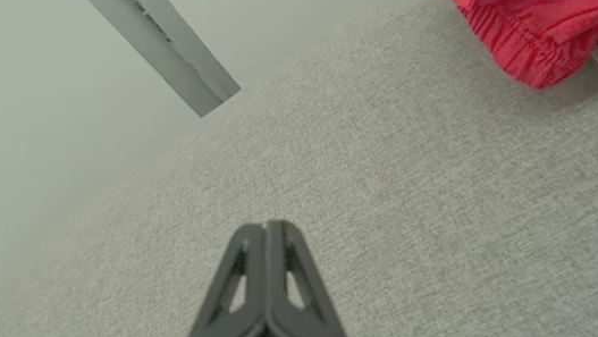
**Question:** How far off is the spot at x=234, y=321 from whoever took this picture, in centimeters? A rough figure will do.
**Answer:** ~8 centimeters

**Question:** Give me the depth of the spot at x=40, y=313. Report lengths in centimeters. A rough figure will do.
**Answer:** ~37 centimeters

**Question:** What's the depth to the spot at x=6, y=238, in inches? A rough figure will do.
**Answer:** ~34 inches

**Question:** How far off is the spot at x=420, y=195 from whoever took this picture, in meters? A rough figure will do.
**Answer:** ~0.24 meters

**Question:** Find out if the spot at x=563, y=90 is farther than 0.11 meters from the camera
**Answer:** yes

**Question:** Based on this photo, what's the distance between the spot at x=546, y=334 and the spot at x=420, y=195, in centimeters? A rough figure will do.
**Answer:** ~8 centimeters

